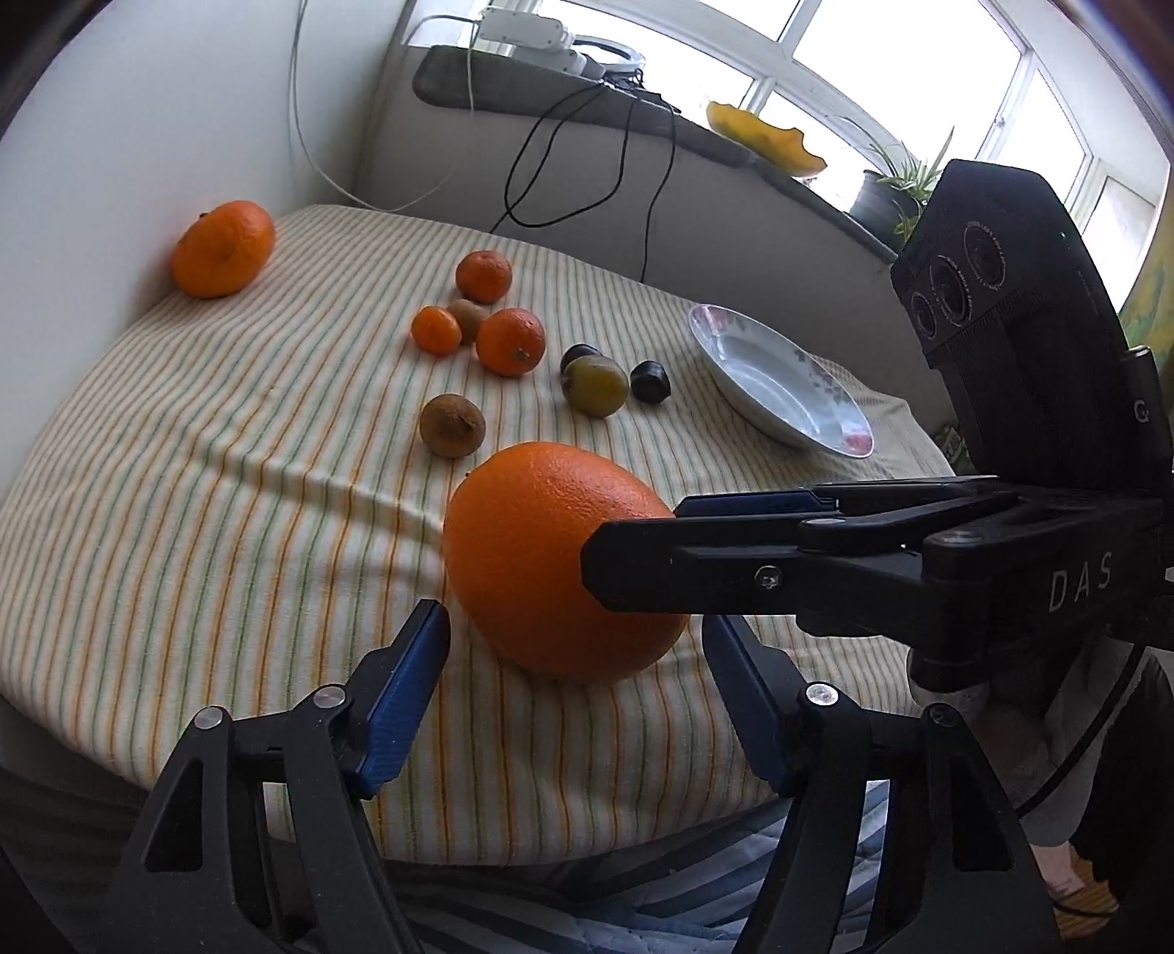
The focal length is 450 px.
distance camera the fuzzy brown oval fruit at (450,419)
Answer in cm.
16.7
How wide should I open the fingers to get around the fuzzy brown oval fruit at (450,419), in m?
0.026
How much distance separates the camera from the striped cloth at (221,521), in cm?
11.8
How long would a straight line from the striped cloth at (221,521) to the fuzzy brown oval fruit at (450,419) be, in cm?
9.5
